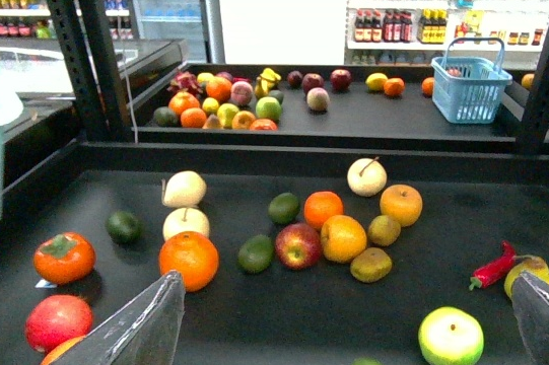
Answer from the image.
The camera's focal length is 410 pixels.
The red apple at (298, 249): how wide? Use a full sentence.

The red apple at (298, 249) is roughly 7.9 cm across.

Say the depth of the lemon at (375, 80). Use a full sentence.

The lemon at (375, 80) lies at roughly 165.8 cm from the camera.

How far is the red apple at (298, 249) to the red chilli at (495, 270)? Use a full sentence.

The segment joining the red apple at (298, 249) and the red chilli at (495, 270) has a length of 33.8 cm.

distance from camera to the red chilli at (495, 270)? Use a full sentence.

The distance from the camera to the red chilli at (495, 270) is 68.7 cm.

